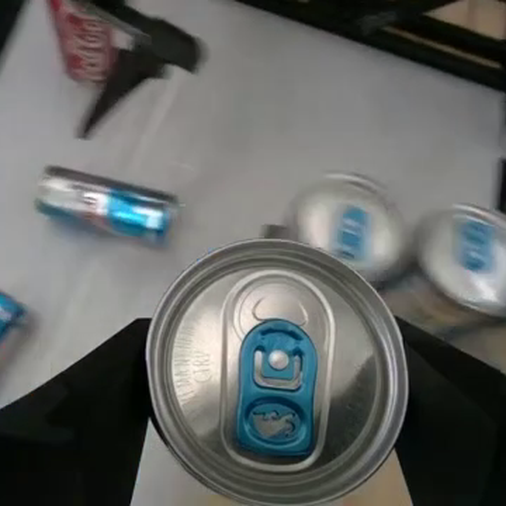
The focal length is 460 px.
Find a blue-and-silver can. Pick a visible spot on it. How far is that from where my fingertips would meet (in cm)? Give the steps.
Where the fingertips would meet: pixel (254, 337), depth ~ 11.0 cm
Blue-and-silver can: pixel (131, 211), depth ~ 43.6 cm
Forward = object depth - fingertip depth = 43.6 - 11.0 = 32.6 cm
Right of the fingertips ~ -8.7 cm
Down from the fingertips ~ -6.3 cm
Total distance = sqrt(forward**2 + right**2 + down**2) = sqrt(32.6**2 + (-8.7)**2 + (-6.3)**2) = 34.3 cm
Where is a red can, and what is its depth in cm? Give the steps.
Pixel: (85, 30)
Edge pixels: (59, 45), (111, 32)
Size in pixels = sqrt((111 - 59)**2 + (45 - 32)**2) = 54 px
Physical size ~ 5.9 cm
Distance = focal length * physical size / size in pixels = 460 * 5.9 / 54 = 50.3 cm
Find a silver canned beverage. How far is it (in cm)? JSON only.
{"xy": [471, 283], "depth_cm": 19.3}
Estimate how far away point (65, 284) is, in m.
0.456
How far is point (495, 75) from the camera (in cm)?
61.1
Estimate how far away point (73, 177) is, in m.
0.447
